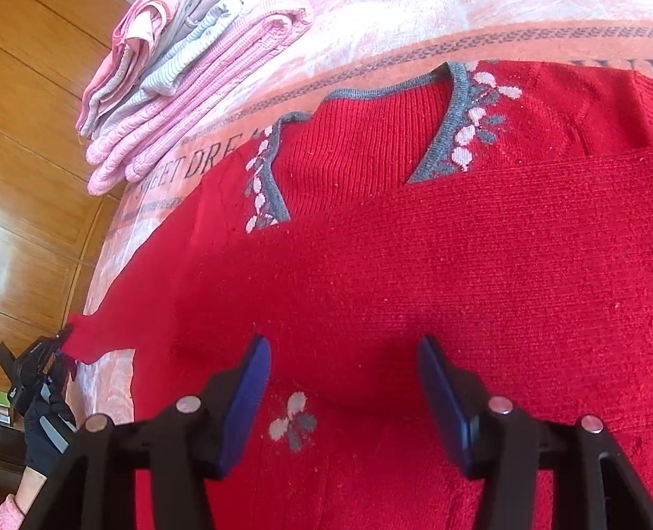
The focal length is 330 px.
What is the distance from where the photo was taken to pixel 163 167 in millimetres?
445

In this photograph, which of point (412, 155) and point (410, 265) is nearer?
point (410, 265)

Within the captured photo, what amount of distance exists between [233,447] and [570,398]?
11.1 cm

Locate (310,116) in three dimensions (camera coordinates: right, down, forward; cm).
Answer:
(-1.3, -11.2, 23.0)

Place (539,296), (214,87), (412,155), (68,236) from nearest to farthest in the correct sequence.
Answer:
(539,296)
(412,155)
(214,87)
(68,236)

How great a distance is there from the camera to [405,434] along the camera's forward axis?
0.12 meters

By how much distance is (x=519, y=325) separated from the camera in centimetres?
10.6

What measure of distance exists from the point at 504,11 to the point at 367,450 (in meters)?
0.31

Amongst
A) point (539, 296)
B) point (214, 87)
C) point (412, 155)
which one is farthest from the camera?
point (214, 87)

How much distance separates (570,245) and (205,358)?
22.6 centimetres

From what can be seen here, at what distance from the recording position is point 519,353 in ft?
0.34

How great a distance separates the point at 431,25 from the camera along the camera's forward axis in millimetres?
210

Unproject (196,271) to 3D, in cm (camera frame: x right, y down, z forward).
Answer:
(-10.9, 0.6, 26.1)

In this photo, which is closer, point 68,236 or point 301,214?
point 301,214

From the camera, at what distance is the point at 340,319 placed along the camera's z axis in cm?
15.3

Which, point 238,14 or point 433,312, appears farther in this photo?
point 238,14

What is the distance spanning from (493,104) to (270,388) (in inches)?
7.71

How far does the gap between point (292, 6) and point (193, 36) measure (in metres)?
0.14

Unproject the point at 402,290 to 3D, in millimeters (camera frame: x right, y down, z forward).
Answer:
(33, 11, 139)

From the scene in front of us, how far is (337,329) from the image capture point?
15.2 cm

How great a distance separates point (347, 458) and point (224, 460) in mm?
80

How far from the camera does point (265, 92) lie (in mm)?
327

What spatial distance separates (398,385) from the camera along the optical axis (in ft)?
0.41
